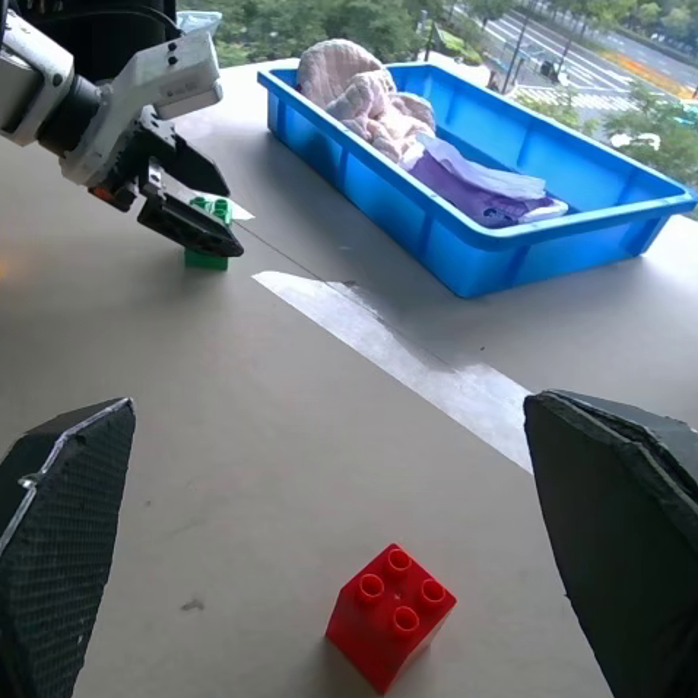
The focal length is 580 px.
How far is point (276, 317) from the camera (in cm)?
37.8
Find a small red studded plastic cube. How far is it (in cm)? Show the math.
Location: (393, 606)
Opposite edges: (349, 583), (421, 649)
Size in the image = √((421 − 349)² + (649 − 583)²) = 98 px
True size ≈ 3.1 cm
Depth = focal length × true size / size in the image = 580 × 3.1 / 98 = 18.3 cm
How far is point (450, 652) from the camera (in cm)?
22.3
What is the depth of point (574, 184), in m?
0.566
